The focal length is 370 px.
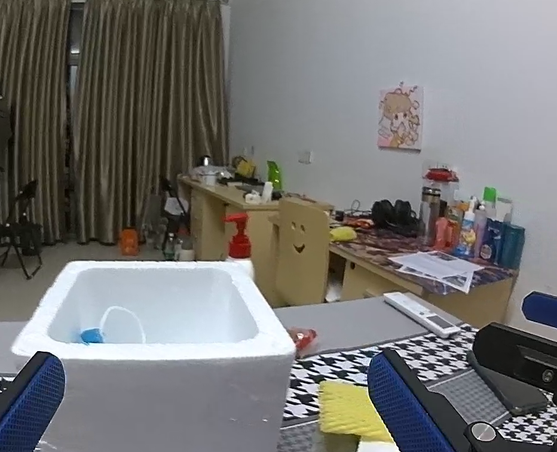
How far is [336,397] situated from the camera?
313 millimetres

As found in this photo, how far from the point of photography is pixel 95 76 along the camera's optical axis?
3234 millimetres

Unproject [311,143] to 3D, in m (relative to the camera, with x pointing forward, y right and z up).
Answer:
(2.444, 0.229, 0.553)

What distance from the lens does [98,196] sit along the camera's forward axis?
348.1cm

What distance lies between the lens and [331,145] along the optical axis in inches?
88.12

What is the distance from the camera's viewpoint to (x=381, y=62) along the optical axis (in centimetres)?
176.0

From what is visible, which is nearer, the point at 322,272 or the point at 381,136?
the point at 322,272

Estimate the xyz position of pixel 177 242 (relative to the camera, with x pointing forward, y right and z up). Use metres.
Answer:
(3.036, -0.850, -0.140)

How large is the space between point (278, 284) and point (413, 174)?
80.7cm

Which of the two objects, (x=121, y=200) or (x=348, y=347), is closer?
(x=348, y=347)

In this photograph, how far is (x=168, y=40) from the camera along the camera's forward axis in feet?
11.448

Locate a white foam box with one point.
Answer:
[165,380]

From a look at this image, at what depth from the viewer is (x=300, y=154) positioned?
101.68 inches

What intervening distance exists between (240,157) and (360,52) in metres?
1.686

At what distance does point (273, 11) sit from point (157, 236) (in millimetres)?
2395

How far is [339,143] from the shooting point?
214.8 centimetres

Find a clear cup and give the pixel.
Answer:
(123, 325)

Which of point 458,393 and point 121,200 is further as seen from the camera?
point 121,200

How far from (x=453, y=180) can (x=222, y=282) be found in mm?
1324
